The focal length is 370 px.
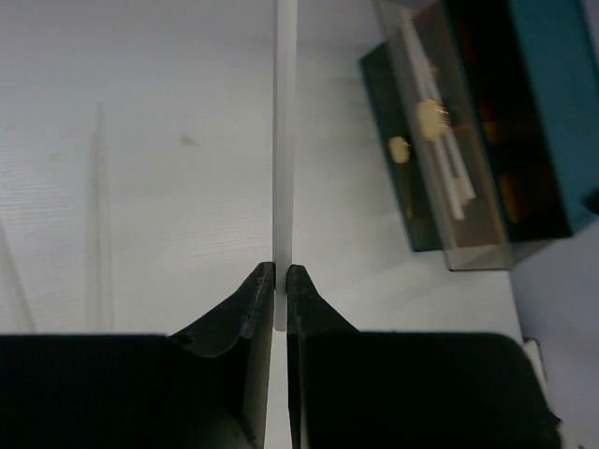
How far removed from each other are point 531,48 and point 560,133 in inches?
4.05

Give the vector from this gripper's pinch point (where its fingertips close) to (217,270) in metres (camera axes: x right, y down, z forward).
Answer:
(-0.084, 0.029, 0.269)

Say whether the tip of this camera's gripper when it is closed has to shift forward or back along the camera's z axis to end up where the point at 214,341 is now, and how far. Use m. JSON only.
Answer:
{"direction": "back", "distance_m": 0.078}

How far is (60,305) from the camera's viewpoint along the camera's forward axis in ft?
1.092

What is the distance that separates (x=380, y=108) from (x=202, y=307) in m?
0.410

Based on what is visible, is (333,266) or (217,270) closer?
(217,270)

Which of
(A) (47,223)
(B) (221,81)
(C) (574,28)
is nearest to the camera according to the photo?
(A) (47,223)

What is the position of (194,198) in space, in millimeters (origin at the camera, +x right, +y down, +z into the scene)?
(-116, -36, 416)

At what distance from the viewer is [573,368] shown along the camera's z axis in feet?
2.384

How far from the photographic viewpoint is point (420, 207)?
56.3 cm

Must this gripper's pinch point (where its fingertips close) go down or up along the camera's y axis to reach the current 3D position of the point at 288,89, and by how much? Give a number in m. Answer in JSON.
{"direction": "up", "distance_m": 0.058}

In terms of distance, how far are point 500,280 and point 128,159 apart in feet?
2.319

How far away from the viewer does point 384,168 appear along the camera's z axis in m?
0.590

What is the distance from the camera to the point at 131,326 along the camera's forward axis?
363mm

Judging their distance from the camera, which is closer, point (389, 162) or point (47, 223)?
point (47, 223)

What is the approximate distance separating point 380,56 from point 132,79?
14.47 inches

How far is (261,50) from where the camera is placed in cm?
49.3

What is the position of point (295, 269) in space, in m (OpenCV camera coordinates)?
(0.000, 0.014, 0.135)

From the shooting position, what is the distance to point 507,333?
28.47 inches

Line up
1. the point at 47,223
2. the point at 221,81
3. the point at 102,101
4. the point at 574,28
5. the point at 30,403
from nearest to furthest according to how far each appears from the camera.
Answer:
the point at 30,403
the point at 47,223
the point at 102,101
the point at 221,81
the point at 574,28

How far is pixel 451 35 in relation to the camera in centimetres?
45.8

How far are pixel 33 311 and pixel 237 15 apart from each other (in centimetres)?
42.0

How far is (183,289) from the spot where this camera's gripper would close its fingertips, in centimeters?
27.6

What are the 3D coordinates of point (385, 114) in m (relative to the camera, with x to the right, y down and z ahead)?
(0.142, -0.184, 0.580)

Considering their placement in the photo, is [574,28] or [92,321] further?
[574,28]

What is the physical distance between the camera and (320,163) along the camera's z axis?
0.522 m

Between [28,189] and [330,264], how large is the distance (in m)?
0.352
